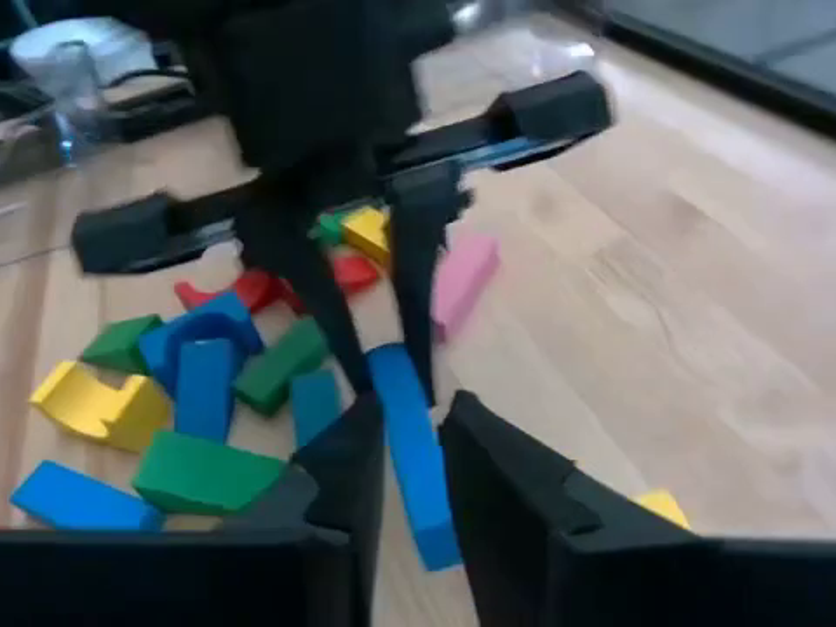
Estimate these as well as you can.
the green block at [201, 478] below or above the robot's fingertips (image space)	below
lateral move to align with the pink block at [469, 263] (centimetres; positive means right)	+4.9
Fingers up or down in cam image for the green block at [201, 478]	down
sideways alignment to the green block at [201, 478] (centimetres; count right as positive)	-8.7
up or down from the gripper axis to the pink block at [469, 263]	down
